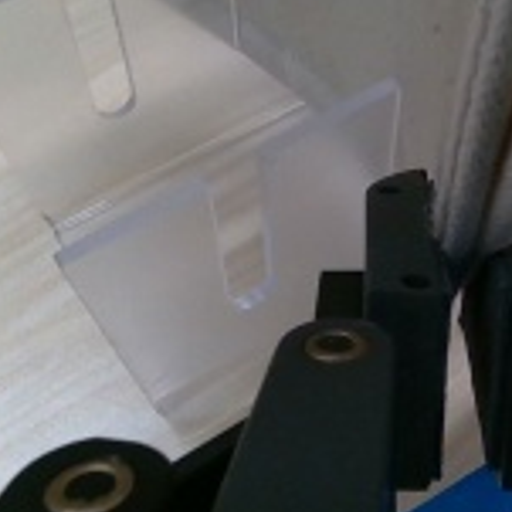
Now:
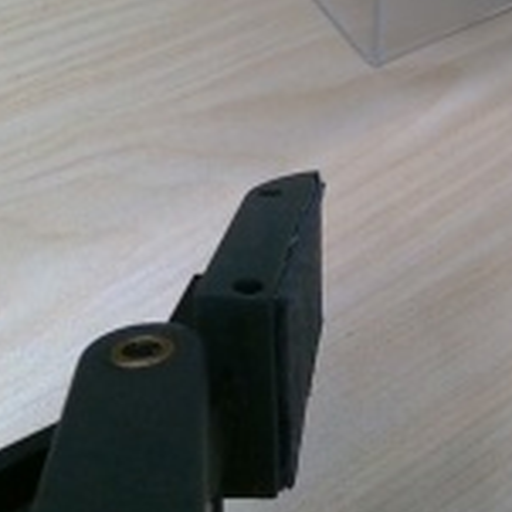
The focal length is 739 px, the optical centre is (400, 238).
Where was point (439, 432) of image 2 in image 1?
out of view
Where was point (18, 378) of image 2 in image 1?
out of view
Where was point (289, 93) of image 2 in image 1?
hidden
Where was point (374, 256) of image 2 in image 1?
out of view
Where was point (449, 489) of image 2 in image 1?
out of view
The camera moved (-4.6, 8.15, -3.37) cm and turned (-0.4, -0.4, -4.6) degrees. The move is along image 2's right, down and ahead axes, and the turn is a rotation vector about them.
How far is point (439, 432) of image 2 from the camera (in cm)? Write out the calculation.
In image 1: out of view, so can't triangulate
Depth ≈ 15.0 cm
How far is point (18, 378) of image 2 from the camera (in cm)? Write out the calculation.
In image 1: out of view, so can't triangulate
Depth ≈ 14.9 cm
